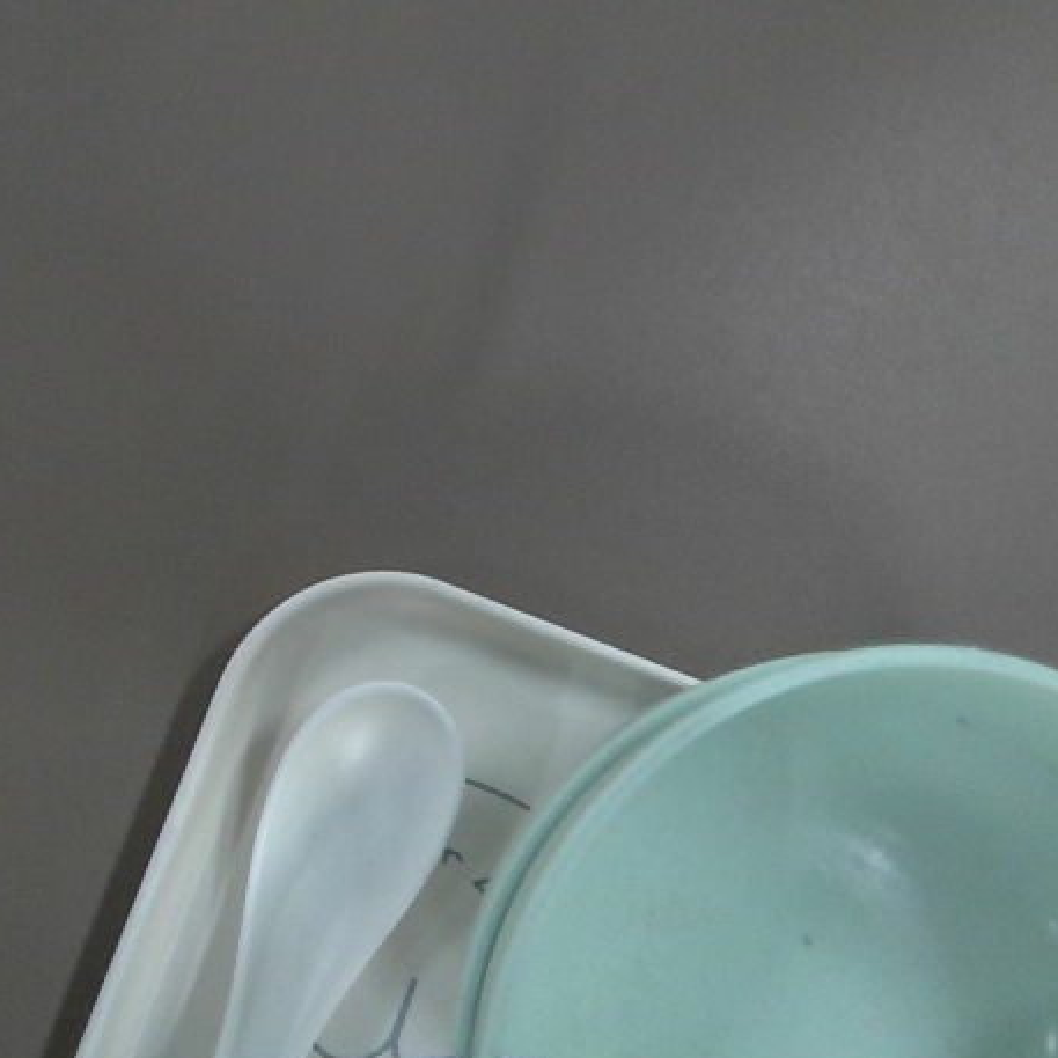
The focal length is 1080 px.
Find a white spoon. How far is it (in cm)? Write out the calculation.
Location: (366, 785)
Edges: (251, 870), (396, 919)
Apparent span = sqrt((396 - 251)**2 + (919 - 870)**2) = 153 px
True span ~ 3.0 cm
Depth = focal length * true span / apparent span = 1080 * 3.0 / 153 = 21.2 cm
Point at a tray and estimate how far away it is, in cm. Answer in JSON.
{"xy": [535, 693], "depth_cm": 22.7}
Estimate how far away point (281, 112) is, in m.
0.233
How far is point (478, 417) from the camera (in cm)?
23.3
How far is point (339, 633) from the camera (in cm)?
22.1
